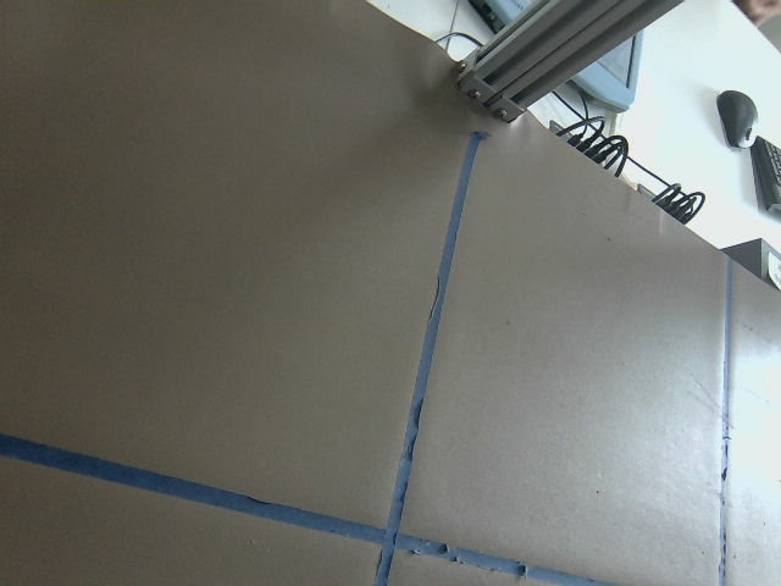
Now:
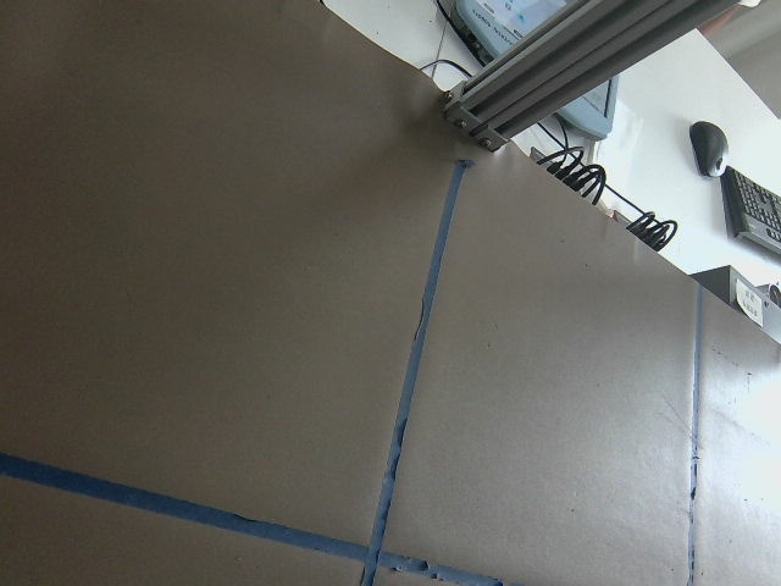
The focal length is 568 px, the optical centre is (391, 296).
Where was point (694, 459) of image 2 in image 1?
[725, 439]
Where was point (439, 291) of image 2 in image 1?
[455, 268]
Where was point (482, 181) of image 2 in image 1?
[498, 154]
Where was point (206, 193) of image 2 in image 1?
[212, 170]
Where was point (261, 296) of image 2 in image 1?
[270, 274]
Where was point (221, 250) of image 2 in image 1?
[228, 229]
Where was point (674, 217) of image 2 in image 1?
[701, 189]
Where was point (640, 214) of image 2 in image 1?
[664, 186]
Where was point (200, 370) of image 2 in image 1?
[209, 351]
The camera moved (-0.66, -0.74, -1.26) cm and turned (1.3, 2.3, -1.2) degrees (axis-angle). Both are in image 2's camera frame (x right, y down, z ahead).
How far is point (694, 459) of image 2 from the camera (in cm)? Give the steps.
Match in image 1: (725, 439)
Lens distortion: small
With the camera's turn undone = (725, 439) rotated by (-1.3, -2.3, 1.2) degrees = (694, 456)
Shift in y = 456 - 459 = -3 px, too small to triangulate
Depth by eye: about 64.4 cm
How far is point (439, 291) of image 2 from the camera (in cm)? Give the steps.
Match in image 1: (455, 268)
Lens distortion: small
With the camera's turn undone = (455, 268) rotated by (-1.3, -2.3, 1.2) degrees = (432, 282)
Shift in y = 282 - 291 = -9 px, too small to triangulate
Depth by eye: about 48.1 cm
